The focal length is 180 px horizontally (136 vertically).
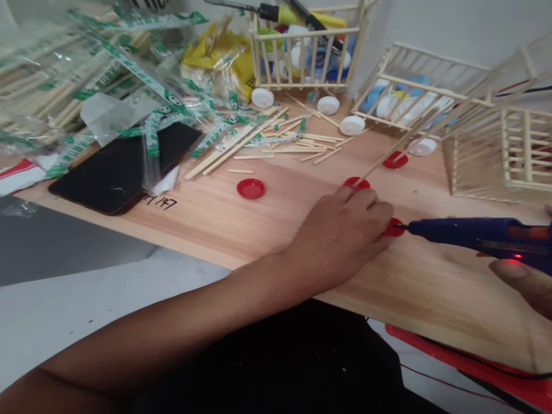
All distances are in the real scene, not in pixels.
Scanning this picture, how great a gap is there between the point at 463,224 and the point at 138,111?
1.219ft

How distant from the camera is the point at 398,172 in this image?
0.241 metres

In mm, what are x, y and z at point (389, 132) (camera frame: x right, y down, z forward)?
(174, -151, 265)

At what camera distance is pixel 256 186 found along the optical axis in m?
0.218

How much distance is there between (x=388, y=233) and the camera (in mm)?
194

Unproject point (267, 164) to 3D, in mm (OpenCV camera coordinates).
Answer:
(-10, -73, 240)

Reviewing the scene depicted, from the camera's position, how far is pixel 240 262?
0.193 meters

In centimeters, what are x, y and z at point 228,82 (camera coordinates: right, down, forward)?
(-6.2, -22.0, 24.8)

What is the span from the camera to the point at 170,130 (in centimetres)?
23.5

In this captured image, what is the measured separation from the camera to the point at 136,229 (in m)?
0.204

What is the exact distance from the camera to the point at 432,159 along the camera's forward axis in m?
0.250

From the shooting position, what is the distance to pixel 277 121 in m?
0.268

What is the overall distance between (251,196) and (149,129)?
151 mm

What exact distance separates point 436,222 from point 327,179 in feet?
0.428

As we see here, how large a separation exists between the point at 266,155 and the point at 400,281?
0.250m

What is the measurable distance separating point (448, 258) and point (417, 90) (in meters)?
0.250

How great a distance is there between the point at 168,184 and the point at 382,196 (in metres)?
0.267

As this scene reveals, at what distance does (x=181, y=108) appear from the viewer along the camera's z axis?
228 mm
